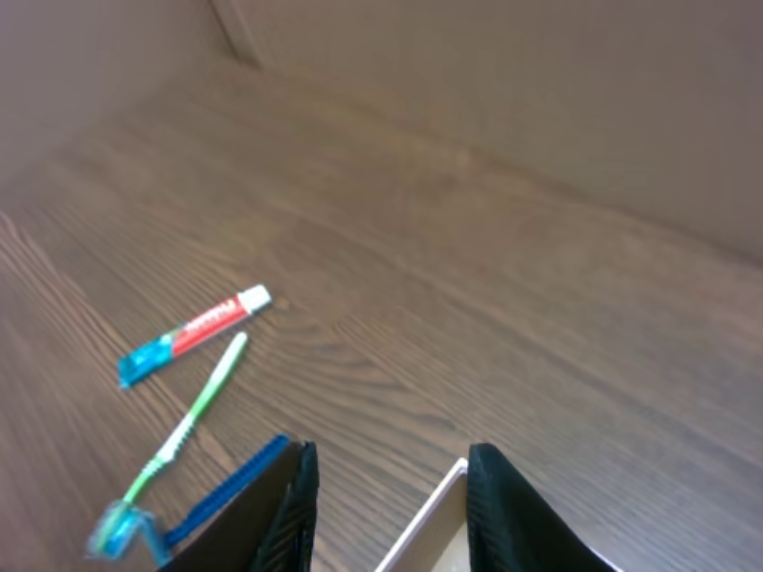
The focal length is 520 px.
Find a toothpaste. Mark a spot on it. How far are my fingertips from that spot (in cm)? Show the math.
Where the fingertips would meet: pixel (385, 473), depth ≈ 9.5 cm
Toothpaste: pixel (240, 307), depth ≈ 45.3 cm
Ahead = object depth - fingertip depth = 45.3 - 9.5 = 35.8 cm
Right of the fingertips ≈ -12.8 cm
Down from the fingertips ≈ -1.4 cm
Total distance = √(ahead² + right² + down²) = √(35.8² + (-12.8)² + (-1.4)²) = 38.0 cm
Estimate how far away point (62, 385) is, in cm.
46.0
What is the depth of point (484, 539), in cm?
7.8
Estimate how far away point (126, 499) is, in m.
0.378
